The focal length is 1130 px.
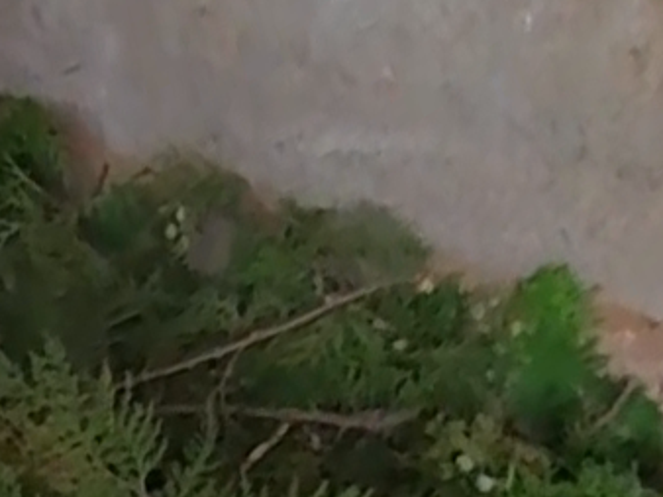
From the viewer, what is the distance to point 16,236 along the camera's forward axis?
37.76 inches

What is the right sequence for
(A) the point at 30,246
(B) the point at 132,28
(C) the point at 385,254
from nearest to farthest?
(A) the point at 30,246, (C) the point at 385,254, (B) the point at 132,28

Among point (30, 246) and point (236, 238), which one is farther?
point (236, 238)

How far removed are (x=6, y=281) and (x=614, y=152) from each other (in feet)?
1.764

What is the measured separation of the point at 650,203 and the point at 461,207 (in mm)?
170

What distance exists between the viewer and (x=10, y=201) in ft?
3.197

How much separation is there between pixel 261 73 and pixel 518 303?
351 mm

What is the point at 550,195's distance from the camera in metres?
1.025

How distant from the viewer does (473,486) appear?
0.793 meters

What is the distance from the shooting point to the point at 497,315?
1.039m

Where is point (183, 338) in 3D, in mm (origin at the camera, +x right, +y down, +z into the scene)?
(-120, 73, 914)

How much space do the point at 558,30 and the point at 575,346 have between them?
10.95 inches

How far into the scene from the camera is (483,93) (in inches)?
39.75

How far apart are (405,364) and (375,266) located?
0.115 m

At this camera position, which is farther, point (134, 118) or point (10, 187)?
point (134, 118)

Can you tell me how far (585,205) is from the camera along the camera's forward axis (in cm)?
101.7

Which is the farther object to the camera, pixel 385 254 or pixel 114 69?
pixel 114 69

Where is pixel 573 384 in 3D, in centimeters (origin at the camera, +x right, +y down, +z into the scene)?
(21.4, 12.0, 103.1)

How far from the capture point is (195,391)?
0.852m

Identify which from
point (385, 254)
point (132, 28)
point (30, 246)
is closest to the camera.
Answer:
point (30, 246)

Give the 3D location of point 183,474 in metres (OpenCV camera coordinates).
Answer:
(-0.112, 0.170, 0.854)

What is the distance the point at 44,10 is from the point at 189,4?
151 mm

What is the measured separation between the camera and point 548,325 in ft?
3.352
